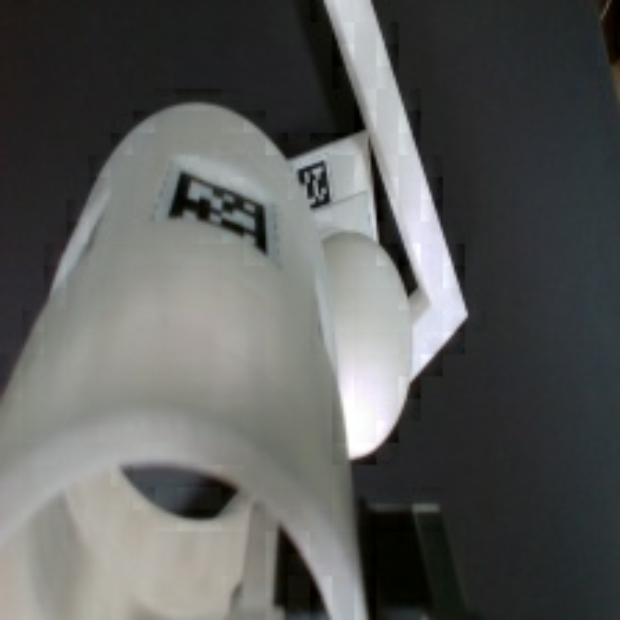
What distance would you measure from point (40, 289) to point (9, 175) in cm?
4.7

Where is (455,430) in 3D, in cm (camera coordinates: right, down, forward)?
(11.6, 5.8, 35.9)

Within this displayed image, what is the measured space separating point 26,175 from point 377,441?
259 millimetres

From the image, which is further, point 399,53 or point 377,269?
point 399,53

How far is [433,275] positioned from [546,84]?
0.122 metres

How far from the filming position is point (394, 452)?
0.357m

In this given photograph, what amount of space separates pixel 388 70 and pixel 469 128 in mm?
81

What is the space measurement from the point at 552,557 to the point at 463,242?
0.610 ft

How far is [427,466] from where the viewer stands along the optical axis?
0.361 meters

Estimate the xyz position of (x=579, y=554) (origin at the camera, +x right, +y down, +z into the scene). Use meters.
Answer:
(0.236, 0.125, 0.390)

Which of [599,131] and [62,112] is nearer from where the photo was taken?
[62,112]

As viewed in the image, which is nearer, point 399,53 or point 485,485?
point 399,53

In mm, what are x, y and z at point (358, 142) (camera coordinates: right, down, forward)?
(31, -64, 306)

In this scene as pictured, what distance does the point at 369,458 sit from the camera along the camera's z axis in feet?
1.164

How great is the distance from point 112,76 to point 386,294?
212 millimetres

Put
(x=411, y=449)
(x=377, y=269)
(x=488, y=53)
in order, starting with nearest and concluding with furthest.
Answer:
(x=377, y=269), (x=488, y=53), (x=411, y=449)

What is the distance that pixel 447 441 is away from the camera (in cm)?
36.0

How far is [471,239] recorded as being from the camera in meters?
0.338

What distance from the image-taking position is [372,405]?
0.194m

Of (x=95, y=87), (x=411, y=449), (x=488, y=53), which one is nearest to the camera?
(x=95, y=87)

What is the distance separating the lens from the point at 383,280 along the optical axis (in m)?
0.197

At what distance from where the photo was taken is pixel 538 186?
1.108ft

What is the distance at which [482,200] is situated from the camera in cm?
33.5
